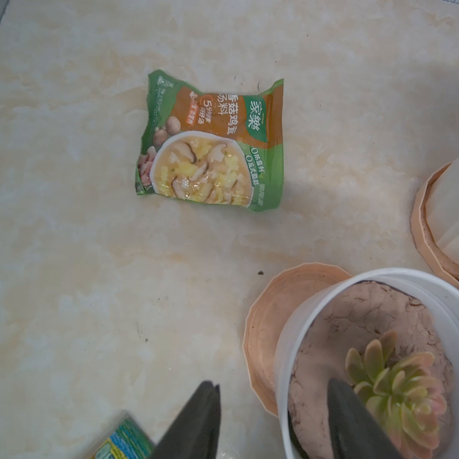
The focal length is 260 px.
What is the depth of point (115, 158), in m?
0.26
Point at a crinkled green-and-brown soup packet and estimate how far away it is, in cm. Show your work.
Pixel: (210, 158)
Edges: (143, 135), (282, 146)
Size in the image = √((282 - 143)² + (146 - 135)²) = 139 px
Actual size ≈ 14.0 cm
Distance = focal length · actual size / size in the image = 260 · 14.0 / 139 = 26.2 cm
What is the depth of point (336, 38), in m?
0.33
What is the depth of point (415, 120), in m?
0.31
